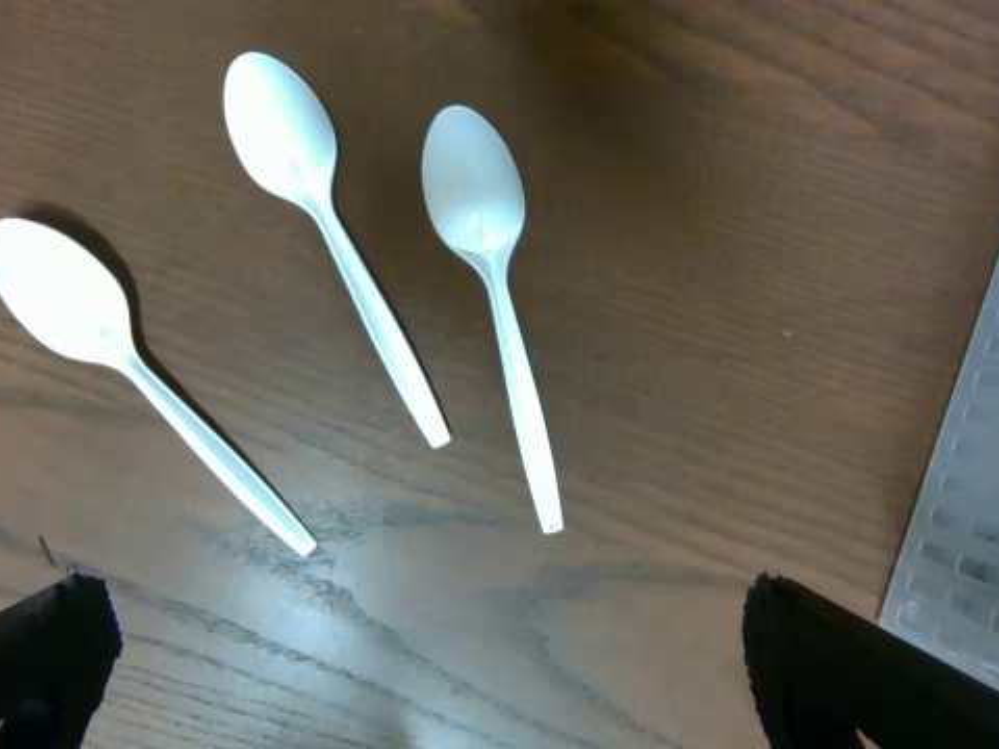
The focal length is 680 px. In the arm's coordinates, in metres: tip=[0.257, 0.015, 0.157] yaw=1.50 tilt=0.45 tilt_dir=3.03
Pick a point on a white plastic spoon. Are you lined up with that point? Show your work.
White plastic spoon: at (57, 288)
Spot straight below the gripper: (409, 458)
Offset right in the image ≈ -0.135 m
Offset up in the image ≈ 0.065 m
Image right, in the arm's axes = (cos(yaw), sin(yaw)) = (cos(1.50), sin(1.50)) = (0.071, 0.997)
Image up, in the arm's axes = (-sin(yaw), cos(yaw)) = (-0.997, 0.071)
Move = offset right * image right + offset up * image up = -0.135 * (0.071, 0.997) + 0.065 * (-0.997, 0.071) = (-0.074, -0.130) m
Target = tip + move = (0.257, 0.015) + (-0.074, -0.130) = (0.183, -0.115) m
Length of the move = sqrt((-0.074)^2 + (-0.130)^2) = 0.150 m
Lined up (within 0.02 m)? 0.150 >= 0.02, so no
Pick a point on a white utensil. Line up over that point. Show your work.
White utensil: at (284, 142)
Spot straight below the gripper: (409, 458)
Offset right in the image ≈ -0.049 m
Offset up in the image ≈ 0.121 m
Image right, in the arm's axes = (cos(yaw), sin(yaw)) = (cos(1.50), sin(1.50)) = (0.071, 0.997)
Image up, in the arm's axes = (-sin(yaw), cos(yaw)) = (-0.997, 0.071)
Move = offset right * image right + offset up * image up = -0.049 * (0.071, 0.997) + 0.121 * (-0.997, 0.071) = (-0.124, -0.040) m
Target = tip + move = (0.257, 0.015) + (-0.124, -0.040) = (0.133, -0.025) m
Length of the move = sqrt((-0.124)^2 + (-0.040)^2) = 0.130 m
Lined up to begin with (within 0.02 m)? 0.130 >= 0.02, so no
